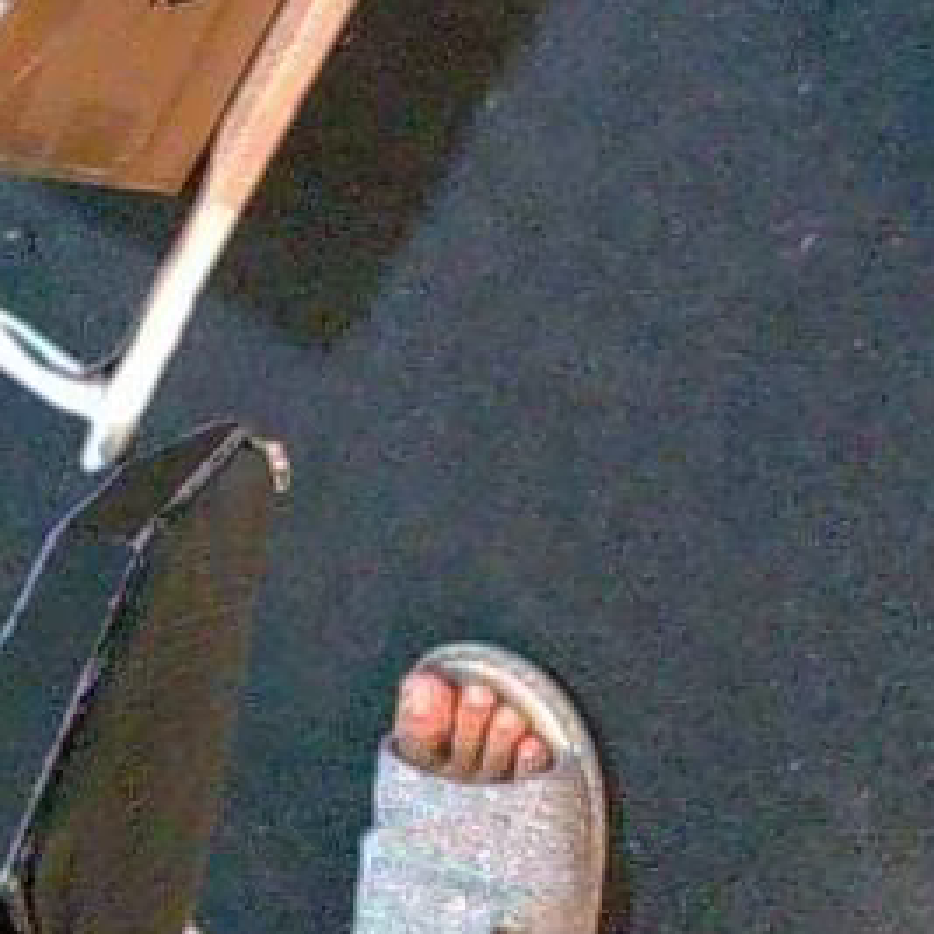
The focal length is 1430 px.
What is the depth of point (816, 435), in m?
0.653
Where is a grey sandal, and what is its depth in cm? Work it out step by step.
Location: (480, 872)
Edge pixels: (363, 875), (600, 895)
Span in pixels = sqrt((600 - 363)**2 + (895 - 875)**2) = 238 px
Actual span ~ 11.0 cm
Distance from the camera = focal length * actual span / span in pixels = 1430 * 11.0 / 238 = 66.1 cm
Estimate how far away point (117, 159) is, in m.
0.692
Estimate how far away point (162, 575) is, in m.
0.087
